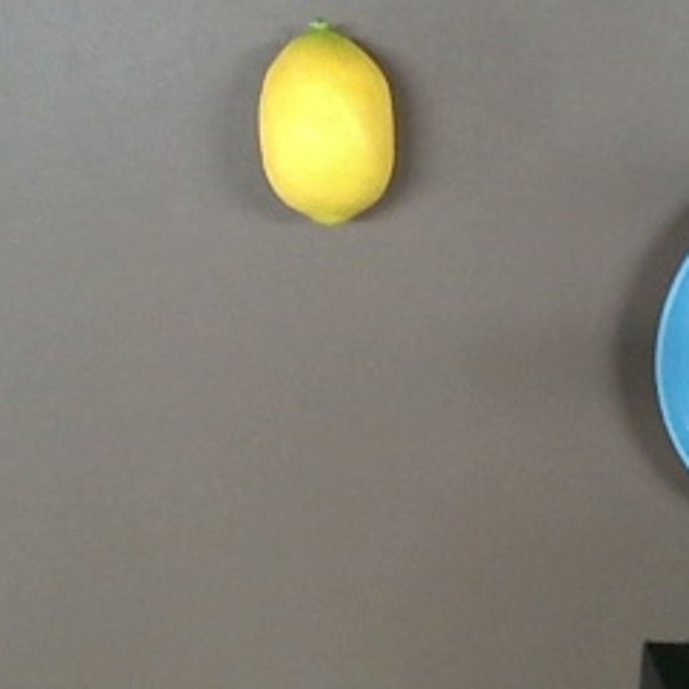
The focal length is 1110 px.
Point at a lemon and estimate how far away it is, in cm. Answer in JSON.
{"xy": [324, 110], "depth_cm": 48.9}
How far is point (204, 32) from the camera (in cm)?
54.1
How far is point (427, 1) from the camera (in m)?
0.537
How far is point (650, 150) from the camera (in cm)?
54.9
